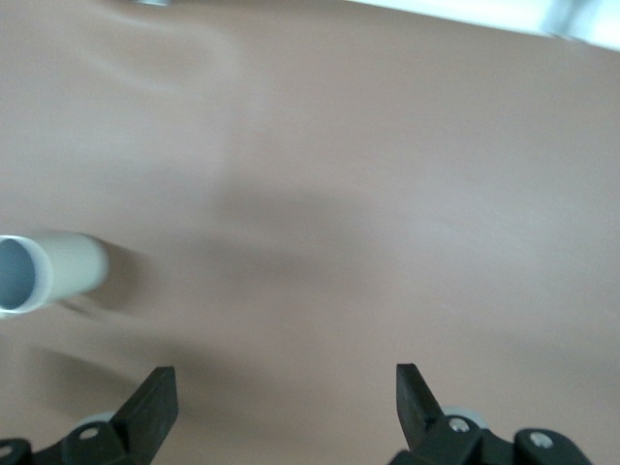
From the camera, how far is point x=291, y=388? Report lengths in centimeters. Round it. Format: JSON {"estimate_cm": 45}
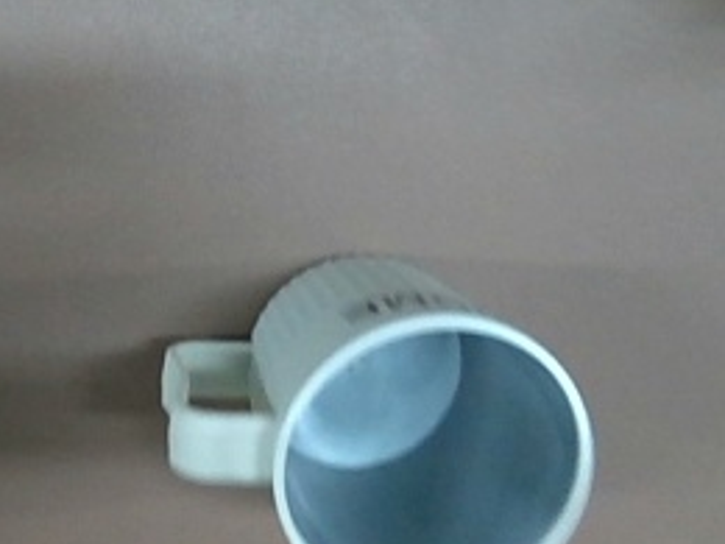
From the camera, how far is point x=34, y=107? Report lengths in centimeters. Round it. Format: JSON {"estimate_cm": 32}
